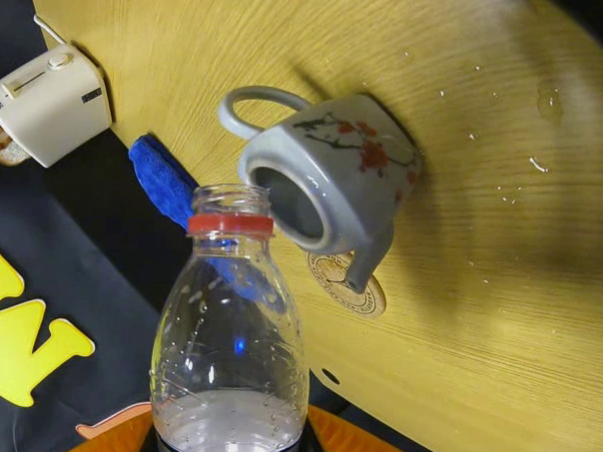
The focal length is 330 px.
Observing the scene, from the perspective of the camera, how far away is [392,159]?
0.449 feet

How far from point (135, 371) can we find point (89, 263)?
0.279 metres

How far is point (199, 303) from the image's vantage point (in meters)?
0.090

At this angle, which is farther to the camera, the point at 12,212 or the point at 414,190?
the point at 12,212

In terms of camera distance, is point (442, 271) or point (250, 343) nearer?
point (250, 343)

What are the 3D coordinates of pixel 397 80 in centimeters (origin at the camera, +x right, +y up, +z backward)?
(5.1, 8.2, -13.7)

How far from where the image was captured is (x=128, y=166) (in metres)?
0.532

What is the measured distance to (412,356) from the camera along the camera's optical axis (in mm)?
306

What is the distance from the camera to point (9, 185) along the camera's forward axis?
0.395 meters

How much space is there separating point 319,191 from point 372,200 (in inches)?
0.89

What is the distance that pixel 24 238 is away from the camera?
41.7cm

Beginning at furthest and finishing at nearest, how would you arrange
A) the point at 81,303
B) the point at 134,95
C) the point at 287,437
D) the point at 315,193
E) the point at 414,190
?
the point at 81,303 > the point at 134,95 > the point at 414,190 > the point at 315,193 > the point at 287,437

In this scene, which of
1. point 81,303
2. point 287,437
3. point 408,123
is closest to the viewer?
point 287,437

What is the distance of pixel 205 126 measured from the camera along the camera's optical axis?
0.313 metres

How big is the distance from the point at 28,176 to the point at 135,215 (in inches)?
9.26

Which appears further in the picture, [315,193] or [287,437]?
[315,193]

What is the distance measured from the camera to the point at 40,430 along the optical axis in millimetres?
400

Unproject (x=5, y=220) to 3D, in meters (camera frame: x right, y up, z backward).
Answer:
(-0.528, 0.043, -0.393)

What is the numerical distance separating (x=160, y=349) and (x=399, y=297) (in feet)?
0.736

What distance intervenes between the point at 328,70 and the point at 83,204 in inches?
20.59

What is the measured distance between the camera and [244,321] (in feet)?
0.295

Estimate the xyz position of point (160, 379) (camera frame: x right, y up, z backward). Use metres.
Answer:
(-0.044, -0.056, -0.083)

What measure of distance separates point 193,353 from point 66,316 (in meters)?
0.579
